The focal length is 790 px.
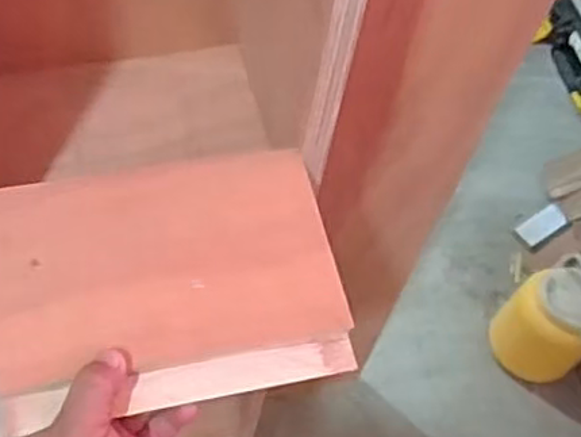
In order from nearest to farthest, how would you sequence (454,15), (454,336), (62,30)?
(62,30)
(454,15)
(454,336)

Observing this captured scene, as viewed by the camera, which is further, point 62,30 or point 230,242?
point 62,30

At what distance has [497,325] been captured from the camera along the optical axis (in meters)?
1.496

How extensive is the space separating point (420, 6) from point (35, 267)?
395 mm

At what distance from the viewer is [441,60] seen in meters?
0.750

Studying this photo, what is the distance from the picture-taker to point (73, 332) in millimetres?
454

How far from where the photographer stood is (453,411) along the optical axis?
148.6cm

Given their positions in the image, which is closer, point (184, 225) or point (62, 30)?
point (184, 225)

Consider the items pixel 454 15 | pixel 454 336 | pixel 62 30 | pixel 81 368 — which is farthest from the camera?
pixel 454 336

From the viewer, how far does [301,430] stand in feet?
4.610

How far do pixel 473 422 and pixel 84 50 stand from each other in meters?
1.129

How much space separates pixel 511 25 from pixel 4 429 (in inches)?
21.47

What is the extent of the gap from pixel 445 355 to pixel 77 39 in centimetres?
108.9

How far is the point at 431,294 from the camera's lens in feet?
5.185

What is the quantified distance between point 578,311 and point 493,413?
0.255 meters

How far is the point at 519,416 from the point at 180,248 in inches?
46.09

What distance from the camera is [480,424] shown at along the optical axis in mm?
1496

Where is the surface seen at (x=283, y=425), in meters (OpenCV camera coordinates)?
(-0.016, 0.361, 1.404)

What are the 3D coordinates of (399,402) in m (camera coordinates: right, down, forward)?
(0.189, 0.326, 1.449)

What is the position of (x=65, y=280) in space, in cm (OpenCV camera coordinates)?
(-13.5, 3.7, 46.4)

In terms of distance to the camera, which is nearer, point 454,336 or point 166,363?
point 166,363

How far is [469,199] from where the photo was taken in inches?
66.24

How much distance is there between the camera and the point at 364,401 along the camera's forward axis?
1.444 metres
